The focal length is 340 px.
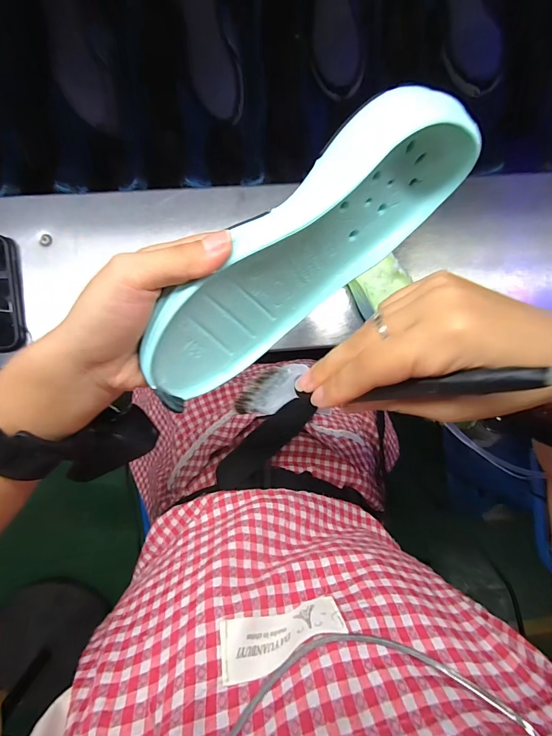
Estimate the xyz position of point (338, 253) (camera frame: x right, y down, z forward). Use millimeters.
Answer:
(41, -75, 223)

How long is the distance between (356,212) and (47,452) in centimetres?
23.1

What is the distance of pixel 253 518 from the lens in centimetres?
24.2

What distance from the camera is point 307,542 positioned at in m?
0.249

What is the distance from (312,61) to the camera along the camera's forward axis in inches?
19.59

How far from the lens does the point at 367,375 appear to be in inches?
6.02

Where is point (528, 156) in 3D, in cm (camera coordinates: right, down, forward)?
(43.8, -36.7, 59.0)

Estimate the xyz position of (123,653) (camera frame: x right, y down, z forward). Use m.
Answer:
(-0.080, 0.150, 0.178)

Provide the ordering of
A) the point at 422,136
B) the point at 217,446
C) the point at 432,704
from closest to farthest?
the point at 432,704, the point at 422,136, the point at 217,446

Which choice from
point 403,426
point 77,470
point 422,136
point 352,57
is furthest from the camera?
point 403,426

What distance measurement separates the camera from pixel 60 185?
0.508 meters

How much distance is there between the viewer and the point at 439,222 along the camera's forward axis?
495mm

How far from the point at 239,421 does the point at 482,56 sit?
23.70 inches

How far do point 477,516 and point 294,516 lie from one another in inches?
40.15

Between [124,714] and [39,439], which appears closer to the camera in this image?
[124,714]

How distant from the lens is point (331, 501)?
298mm

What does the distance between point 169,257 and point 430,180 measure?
16.3 centimetres

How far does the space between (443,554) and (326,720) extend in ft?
3.872

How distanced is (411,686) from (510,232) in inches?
22.56

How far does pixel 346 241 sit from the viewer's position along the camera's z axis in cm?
21.9

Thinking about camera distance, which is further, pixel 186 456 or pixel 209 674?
pixel 186 456

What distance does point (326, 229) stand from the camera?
0.203 metres

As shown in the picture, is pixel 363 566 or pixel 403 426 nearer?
pixel 363 566
